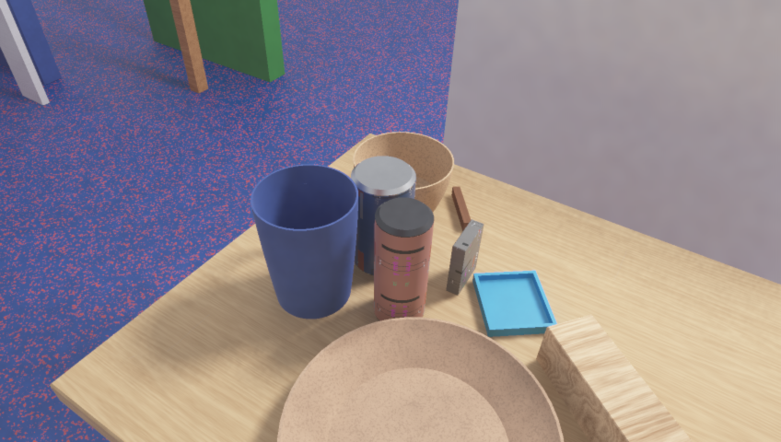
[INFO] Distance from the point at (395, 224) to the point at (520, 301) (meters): 0.192
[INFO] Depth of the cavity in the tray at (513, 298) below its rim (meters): 0.008
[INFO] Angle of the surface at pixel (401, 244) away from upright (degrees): 0
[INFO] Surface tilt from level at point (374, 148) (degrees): 81
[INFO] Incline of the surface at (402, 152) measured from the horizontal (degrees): 77
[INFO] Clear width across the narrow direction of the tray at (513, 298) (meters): 0.062
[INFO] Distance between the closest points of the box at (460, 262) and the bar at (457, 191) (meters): 0.056
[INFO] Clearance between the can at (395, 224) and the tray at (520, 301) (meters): 0.059
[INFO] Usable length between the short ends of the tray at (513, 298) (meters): 0.069
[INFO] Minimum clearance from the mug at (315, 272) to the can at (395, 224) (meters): 0.020
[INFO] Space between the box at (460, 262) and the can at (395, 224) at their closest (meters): 0.033
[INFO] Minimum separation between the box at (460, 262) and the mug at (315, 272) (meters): 0.097
